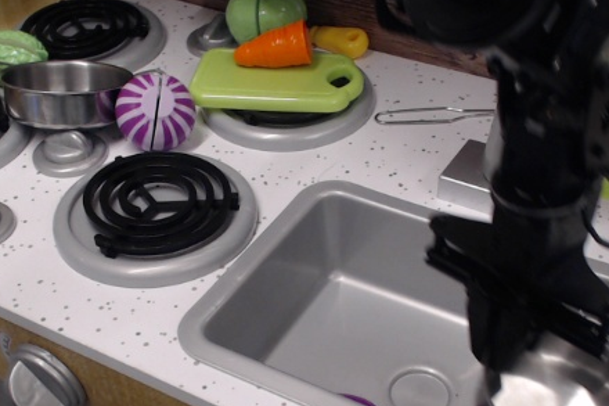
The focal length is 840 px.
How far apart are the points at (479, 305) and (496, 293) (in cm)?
1.0
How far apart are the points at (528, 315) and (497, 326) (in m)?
0.041
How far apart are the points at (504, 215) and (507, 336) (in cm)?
6.6
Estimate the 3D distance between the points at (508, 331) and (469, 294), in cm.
2.6
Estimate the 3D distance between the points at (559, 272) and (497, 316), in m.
0.047
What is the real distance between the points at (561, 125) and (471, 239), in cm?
8.6
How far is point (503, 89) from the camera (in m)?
0.336
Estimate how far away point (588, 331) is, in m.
0.383
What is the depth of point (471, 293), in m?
0.407
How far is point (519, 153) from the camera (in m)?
0.344
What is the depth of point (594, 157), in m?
0.331
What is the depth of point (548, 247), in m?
0.367
